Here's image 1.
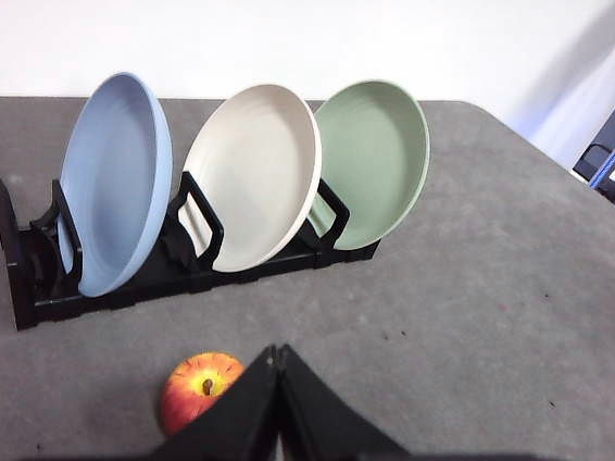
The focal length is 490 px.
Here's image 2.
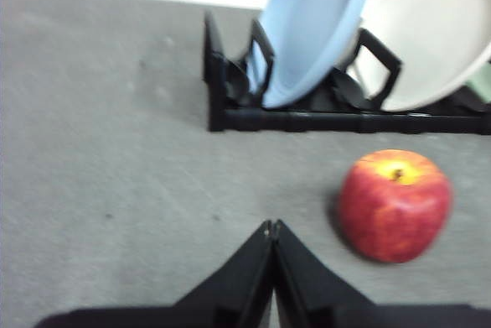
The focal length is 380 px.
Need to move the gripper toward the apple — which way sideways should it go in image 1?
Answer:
Left.
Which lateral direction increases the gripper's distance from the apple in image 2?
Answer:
Left.
